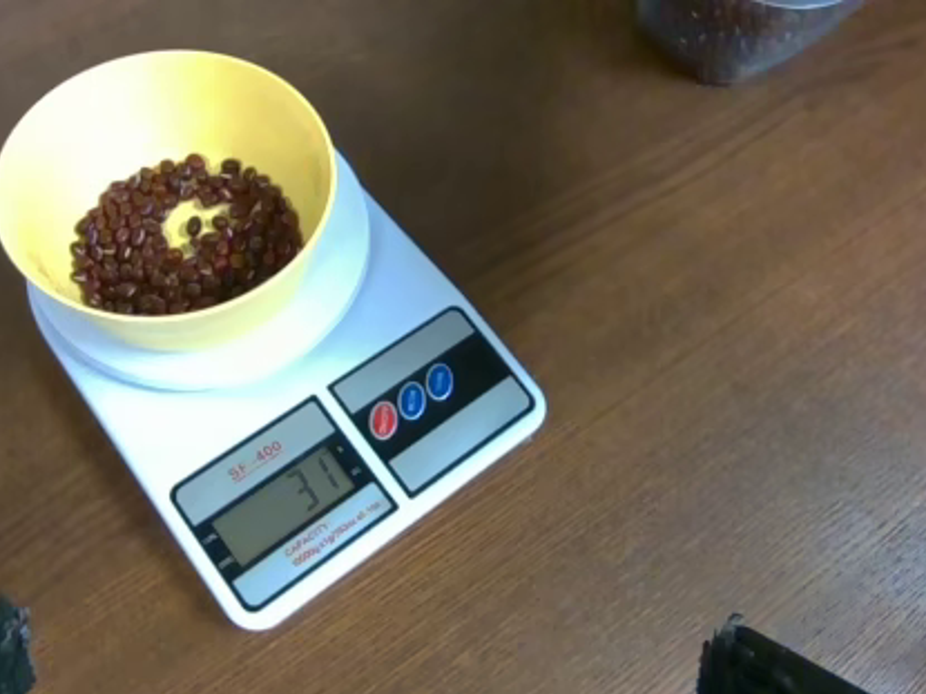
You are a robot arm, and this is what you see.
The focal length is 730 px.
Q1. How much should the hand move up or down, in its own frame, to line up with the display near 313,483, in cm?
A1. down: 7.9 cm

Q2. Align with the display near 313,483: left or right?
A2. left

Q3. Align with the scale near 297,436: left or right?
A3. left

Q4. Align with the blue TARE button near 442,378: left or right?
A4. right

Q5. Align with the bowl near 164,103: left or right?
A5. left

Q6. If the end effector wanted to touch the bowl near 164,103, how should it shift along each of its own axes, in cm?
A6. left: 8.5 cm, up: 5.3 cm and forward: 24.2 cm

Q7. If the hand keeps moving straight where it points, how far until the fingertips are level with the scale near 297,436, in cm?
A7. 17.9 cm

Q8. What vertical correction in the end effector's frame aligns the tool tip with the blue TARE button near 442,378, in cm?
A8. down: 5.1 cm

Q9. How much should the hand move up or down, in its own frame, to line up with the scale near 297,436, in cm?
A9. down: 6.5 cm

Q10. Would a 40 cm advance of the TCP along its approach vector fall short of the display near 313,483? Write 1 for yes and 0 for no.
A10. 0

